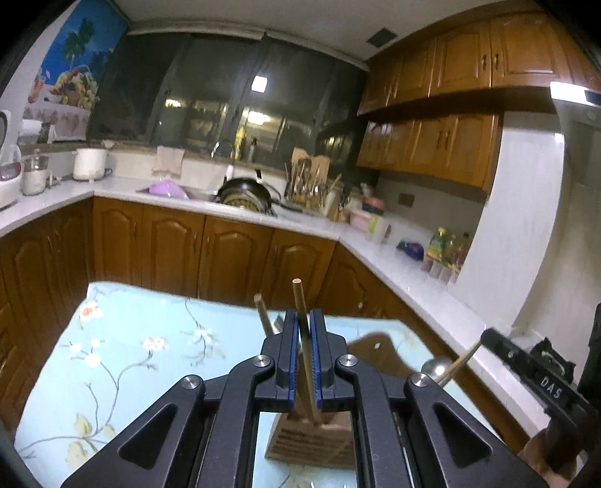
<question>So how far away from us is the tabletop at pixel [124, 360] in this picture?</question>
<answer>That's 24.5 centimetres.</answer>
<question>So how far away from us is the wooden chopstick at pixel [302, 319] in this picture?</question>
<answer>That's 11.2 centimetres.</answer>
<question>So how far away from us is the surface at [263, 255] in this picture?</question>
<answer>That's 114.0 centimetres.</answer>
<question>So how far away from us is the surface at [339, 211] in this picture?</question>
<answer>That's 161.8 centimetres.</answer>
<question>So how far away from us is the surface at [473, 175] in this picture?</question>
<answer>That's 73.6 centimetres.</answer>
